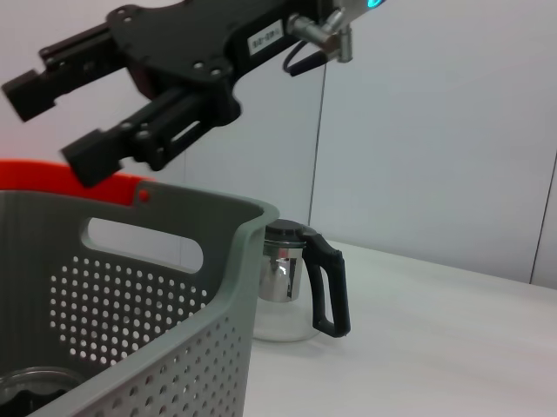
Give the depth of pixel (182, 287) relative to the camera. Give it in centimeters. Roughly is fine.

about 40 centimetres

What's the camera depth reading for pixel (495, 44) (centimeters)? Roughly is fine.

about 83 centimetres

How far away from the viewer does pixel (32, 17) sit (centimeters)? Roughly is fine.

about 44 centimetres

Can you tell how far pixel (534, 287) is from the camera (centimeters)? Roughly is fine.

about 85 centimetres

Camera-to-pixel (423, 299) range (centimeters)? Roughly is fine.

about 75 centimetres

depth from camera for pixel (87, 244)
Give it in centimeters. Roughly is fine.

about 43 centimetres

